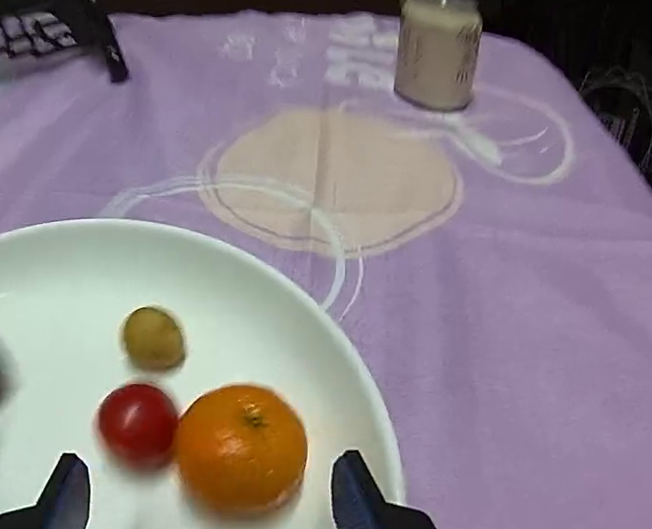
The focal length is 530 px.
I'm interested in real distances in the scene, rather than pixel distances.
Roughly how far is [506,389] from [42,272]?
8.79 inches

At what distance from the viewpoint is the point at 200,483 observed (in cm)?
15.3

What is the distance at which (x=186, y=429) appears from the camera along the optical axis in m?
0.163

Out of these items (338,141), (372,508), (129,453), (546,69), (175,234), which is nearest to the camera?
(372,508)

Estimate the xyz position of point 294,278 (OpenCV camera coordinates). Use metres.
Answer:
(-0.016, 0.007, 0.263)

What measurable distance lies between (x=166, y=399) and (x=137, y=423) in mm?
14

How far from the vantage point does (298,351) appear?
0.204 meters

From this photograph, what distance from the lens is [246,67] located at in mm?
452

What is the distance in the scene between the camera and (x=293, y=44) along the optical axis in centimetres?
49.8

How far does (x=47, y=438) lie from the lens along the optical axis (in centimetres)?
18.2

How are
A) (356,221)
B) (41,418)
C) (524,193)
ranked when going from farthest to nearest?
1. (524,193)
2. (356,221)
3. (41,418)

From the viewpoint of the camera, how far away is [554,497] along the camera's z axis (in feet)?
0.615

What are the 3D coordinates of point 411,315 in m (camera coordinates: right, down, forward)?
(0.041, 0.023, 0.250)

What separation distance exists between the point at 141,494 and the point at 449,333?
0.153 meters

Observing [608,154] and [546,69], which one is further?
[546,69]

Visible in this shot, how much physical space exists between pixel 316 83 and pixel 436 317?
26.2cm

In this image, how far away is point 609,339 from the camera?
0.812 feet

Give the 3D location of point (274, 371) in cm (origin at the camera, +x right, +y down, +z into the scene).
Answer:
(-2.0, 4.3, 20.7)

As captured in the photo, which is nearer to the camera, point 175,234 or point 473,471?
point 473,471

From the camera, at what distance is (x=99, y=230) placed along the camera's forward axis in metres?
0.233

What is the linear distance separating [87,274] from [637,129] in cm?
123.8

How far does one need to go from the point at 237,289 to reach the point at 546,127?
31.6 centimetres

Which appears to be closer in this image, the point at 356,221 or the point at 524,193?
the point at 356,221
